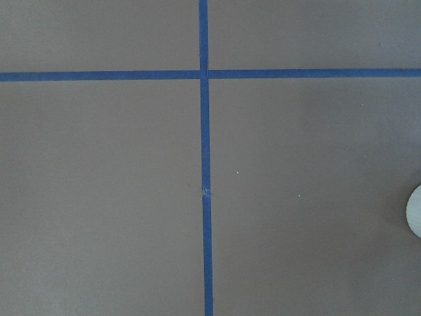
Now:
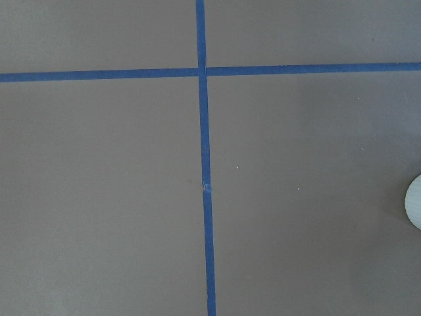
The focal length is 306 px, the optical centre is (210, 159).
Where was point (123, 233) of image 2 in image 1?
[121, 236]
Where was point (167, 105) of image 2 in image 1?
[167, 108]
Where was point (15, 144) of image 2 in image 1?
[13, 145]
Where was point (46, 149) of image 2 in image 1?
[44, 151]
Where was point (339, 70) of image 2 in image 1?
[344, 75]
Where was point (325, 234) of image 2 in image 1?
[324, 241]
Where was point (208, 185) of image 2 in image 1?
[207, 190]
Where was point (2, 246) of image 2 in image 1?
[0, 247]
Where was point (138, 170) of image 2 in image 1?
[137, 173]
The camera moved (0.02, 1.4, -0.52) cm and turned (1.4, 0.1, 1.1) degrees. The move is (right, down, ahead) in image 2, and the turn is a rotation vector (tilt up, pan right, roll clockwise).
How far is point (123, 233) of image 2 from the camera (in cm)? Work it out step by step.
In image 1: (121, 236)
Lens distortion: small
Without the rotation = (121, 236) rotated by (-1.4, -0.1, -1.1) degrees = (121, 246)
Shift in y = 246 - 233 = 13 px
Pixels from centre = 246 - 159 = 87 px
Depth = (focal length * move down - pixels from centre * move ahead) / shift = (306 * 1.4 - 87 * (-0.52)) / 13 = (428.4 - (-45.24)) / 13 = 473.64 / 13 = 36.4 cm
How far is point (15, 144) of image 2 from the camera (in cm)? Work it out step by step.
In image 1: (13, 145)
Lens distortion: small
Without the rotation = (13, 145) rotated by (-1.4, -0.1, -1.1) degrees = (12, 156)
Shift in y = 156 - 144 = 12 px
Pixels from centre = 156 - 159 = -3 px
Depth = (focal length * move down - pixels from centre * move ahead) / shift = (306 * 1.4 - (-3) * (-0.52)) / 12 = (428.4 - 1.56) / 12 = 426.84 / 12 = 35.6 cm
